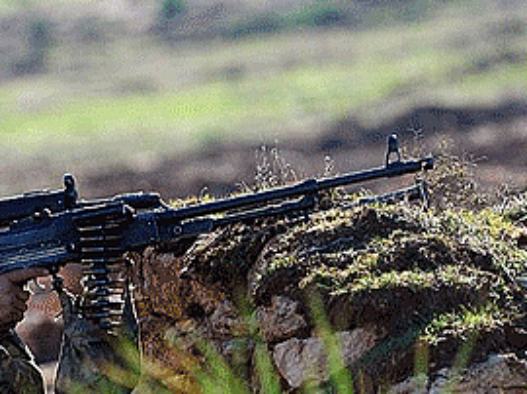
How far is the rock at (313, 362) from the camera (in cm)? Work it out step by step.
Endpoints: (275, 364), (379, 337)
Actual span ~ 39.5 cm
Apparent span = sqrt((379 - 275)**2 + (364 - 337)**2) = 107 px
Focal length ~ 4110 px
Depth = focal length * actual span / apparent span = 4110 * 39.5 / 107 = 1517.2 cm
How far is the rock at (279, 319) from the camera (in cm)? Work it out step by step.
Endpoints: (256, 321), (308, 322)
Actual span ~ 19.5 cm
Apparent span = sqrt((308 - 256)**2 + (322 - 321)**2) = 52 px
Depth = focal length * actual span / apparent span = 4110 * 19.5 / 52 = 1541.2 cm
